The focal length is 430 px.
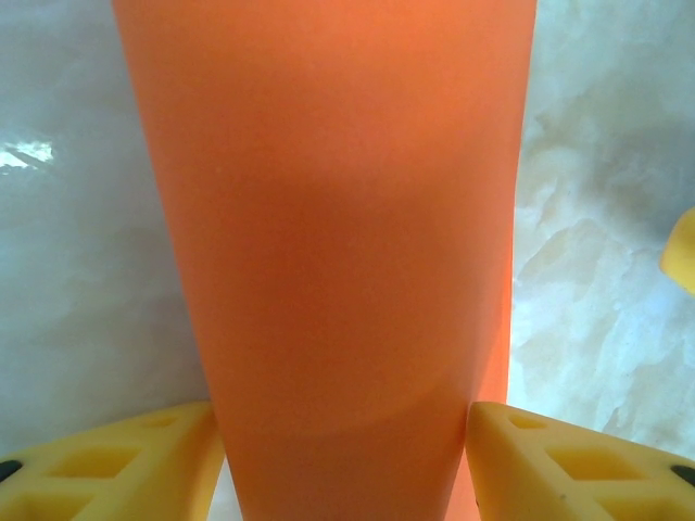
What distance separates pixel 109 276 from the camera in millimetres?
75

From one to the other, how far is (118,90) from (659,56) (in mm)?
131

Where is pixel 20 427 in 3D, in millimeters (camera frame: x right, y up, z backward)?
(-58, -30, -77)

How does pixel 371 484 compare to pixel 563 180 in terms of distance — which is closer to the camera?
pixel 371 484

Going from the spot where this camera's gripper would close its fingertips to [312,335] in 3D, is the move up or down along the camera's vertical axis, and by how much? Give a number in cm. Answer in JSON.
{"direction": "up", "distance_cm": 2.3}

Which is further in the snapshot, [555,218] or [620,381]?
[620,381]

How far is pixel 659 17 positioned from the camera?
0.11 meters

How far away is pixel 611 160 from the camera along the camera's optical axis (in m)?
0.12

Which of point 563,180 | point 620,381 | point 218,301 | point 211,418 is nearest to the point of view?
point 218,301

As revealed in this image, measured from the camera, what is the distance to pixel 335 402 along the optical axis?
72 mm

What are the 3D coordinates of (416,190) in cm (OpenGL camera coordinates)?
(1.1, 1.1, -6.3)

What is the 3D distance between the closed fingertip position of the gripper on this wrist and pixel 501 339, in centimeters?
5.2

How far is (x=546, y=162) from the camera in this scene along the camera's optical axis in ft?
0.35

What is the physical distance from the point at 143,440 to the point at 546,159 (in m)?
0.11

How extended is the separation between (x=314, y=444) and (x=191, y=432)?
0.02 metres

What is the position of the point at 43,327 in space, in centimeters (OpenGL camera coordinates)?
(-5.2, -1.1, -7.3)

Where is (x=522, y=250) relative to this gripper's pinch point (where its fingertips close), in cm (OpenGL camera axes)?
(4.8, 3.8, -2.0)

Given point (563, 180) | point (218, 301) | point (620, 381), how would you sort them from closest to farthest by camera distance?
point (218, 301), point (563, 180), point (620, 381)

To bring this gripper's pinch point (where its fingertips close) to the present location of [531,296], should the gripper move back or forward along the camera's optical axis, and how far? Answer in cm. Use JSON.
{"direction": "forward", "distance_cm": 2.7}

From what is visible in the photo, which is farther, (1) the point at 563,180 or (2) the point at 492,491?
(1) the point at 563,180

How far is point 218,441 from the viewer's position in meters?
0.09

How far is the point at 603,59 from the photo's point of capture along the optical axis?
4.13 inches

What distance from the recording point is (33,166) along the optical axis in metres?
0.07

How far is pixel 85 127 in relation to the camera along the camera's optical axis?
0.07m

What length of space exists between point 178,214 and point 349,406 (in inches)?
1.64
